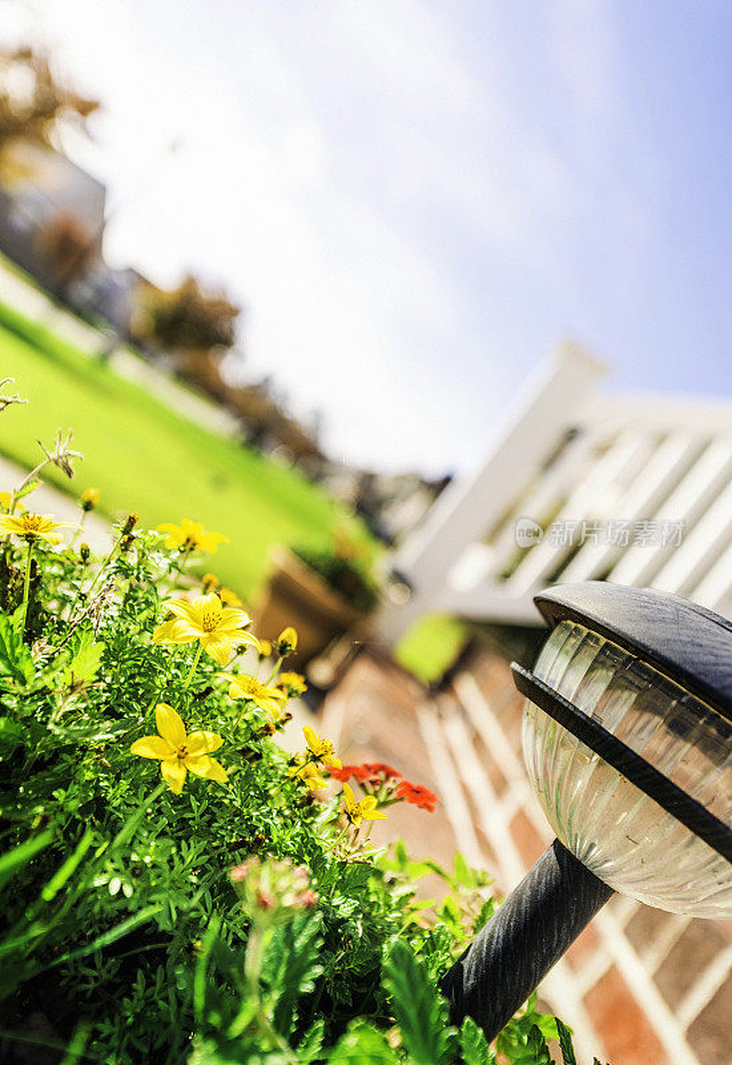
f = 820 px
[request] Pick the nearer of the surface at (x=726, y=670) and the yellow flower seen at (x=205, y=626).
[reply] surface at (x=726, y=670)
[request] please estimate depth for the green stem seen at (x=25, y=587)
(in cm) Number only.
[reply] 32.3
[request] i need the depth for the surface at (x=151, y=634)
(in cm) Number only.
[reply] 35.8
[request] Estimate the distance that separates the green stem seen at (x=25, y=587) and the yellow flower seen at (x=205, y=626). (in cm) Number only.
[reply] 7.3
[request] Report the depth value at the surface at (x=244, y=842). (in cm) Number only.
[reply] 33.3
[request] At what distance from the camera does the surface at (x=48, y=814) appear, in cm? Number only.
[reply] 31.1
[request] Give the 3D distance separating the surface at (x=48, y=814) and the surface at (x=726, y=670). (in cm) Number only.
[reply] 25.2
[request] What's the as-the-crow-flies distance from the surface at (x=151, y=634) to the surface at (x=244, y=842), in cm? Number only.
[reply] 9.6
